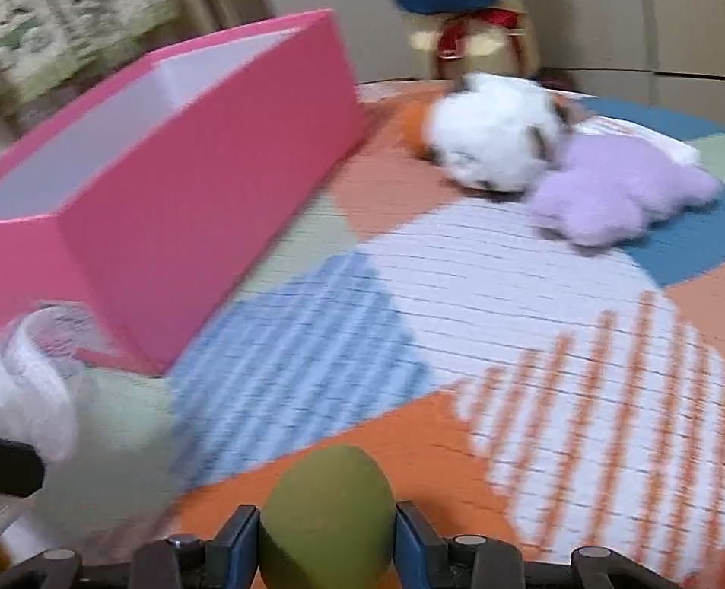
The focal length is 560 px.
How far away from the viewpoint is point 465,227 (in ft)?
1.045

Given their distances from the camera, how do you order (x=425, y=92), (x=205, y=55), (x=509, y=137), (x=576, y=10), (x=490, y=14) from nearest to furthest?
(x=509, y=137)
(x=205, y=55)
(x=425, y=92)
(x=490, y=14)
(x=576, y=10)

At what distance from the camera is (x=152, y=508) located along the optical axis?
0.714 feet

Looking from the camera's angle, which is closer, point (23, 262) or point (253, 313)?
point (23, 262)

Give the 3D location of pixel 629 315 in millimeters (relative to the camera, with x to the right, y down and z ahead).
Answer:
(124, 6, 243)

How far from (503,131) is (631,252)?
9.3cm

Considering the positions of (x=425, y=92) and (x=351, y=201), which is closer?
(x=351, y=201)

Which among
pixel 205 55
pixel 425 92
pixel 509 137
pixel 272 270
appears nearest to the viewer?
pixel 509 137

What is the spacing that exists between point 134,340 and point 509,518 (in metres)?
0.194

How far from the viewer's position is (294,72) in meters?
0.362

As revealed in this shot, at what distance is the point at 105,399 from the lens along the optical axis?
28.3 cm

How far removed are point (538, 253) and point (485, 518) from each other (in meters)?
0.152

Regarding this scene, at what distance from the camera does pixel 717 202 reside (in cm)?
30.1

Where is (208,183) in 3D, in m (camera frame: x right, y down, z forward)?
(-0.083, -0.063, 0.302)

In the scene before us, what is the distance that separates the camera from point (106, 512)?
0.220 m

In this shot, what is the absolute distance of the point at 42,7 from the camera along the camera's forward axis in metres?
0.883

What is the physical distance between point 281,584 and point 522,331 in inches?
6.70

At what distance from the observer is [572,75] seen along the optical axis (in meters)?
0.940

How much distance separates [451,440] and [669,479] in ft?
0.284

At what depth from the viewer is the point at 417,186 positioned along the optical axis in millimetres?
372

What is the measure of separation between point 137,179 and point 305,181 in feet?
0.484

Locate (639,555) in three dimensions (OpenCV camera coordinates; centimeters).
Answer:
(9.4, 8.2, 15.8)

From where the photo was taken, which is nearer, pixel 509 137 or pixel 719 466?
pixel 719 466
